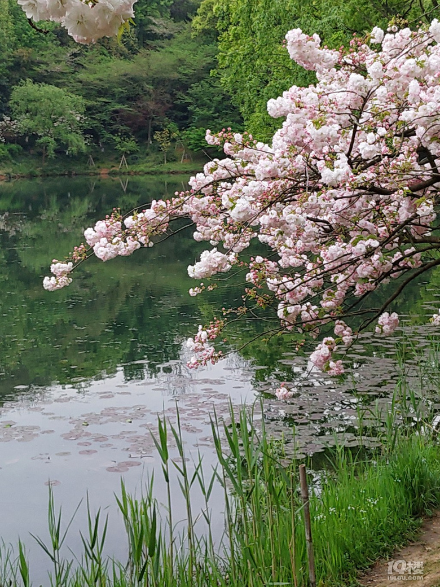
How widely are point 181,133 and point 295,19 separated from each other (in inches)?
966

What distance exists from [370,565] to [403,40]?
2.74 m

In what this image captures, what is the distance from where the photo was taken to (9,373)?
6867 millimetres

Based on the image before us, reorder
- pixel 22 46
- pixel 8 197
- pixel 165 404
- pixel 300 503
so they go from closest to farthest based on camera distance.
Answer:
pixel 300 503 → pixel 165 404 → pixel 8 197 → pixel 22 46

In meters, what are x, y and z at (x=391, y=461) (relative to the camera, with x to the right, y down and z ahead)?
(0.82, 0.80, 3.61)

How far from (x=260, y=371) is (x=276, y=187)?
10.4 ft

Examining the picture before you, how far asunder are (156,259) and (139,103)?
27899 mm

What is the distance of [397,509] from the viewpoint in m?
3.20

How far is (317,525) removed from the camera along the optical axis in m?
3.10

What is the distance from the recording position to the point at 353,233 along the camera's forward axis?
401 cm

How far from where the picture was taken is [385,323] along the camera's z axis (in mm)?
4637

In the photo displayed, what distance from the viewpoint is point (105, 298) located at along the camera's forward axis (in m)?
10.5

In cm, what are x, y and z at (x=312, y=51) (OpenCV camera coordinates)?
(54, -141, 440)

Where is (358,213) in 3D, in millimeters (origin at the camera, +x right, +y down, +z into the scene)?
(678, -393, 3697)

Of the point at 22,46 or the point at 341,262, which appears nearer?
the point at 341,262

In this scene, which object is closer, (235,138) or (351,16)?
(235,138)

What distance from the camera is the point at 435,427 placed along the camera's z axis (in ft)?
14.8

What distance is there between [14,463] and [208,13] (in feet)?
125

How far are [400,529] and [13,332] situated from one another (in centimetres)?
613

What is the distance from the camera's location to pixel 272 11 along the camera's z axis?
16.4m

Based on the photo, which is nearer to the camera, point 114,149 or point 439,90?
point 439,90

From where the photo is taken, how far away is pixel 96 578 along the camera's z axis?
267 centimetres

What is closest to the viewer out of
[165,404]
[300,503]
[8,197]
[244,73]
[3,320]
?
[300,503]
